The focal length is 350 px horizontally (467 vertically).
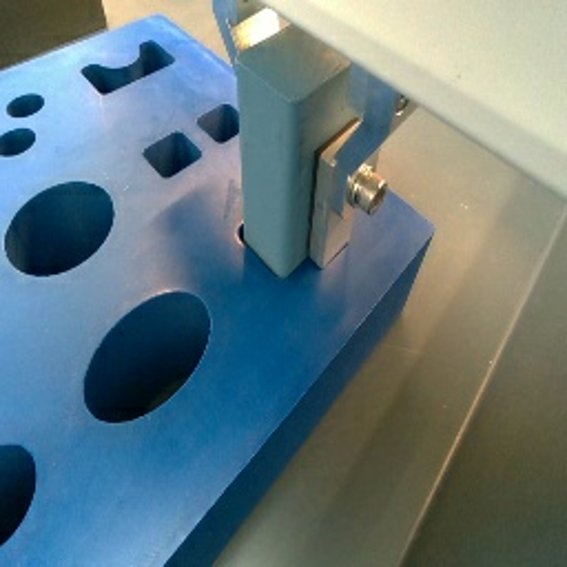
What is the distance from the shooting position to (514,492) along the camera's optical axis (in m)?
0.116

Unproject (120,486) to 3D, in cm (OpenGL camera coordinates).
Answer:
(-4.7, -4.5, -10.3)

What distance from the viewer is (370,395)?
0.563ft

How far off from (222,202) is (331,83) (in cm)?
7.2

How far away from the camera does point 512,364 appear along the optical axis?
170 mm

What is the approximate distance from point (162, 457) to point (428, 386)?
0.131 meters

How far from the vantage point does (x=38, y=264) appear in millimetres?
174

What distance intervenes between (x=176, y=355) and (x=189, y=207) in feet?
0.168

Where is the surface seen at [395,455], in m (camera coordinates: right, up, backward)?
(0.054, -0.058, -0.158)

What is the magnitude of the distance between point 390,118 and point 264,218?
0.171ft

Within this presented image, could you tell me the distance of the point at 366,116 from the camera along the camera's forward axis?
107mm

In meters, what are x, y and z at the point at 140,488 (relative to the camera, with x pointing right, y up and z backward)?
(-0.041, -0.046, -0.103)

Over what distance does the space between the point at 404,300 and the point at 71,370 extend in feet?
0.499

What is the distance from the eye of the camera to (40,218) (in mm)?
165

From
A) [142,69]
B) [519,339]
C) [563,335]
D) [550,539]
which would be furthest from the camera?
[142,69]

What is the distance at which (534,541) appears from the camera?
0.098 metres

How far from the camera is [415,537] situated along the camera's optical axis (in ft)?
0.465

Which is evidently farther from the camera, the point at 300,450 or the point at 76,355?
the point at 300,450

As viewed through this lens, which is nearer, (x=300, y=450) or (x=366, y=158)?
(x=366, y=158)

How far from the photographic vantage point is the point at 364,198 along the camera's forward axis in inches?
4.70

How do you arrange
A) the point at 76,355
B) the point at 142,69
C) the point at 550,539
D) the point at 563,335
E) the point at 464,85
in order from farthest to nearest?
the point at 142,69
the point at 563,335
the point at 76,355
the point at 550,539
the point at 464,85

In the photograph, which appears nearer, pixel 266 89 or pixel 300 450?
pixel 266 89

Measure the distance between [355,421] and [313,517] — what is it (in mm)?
38
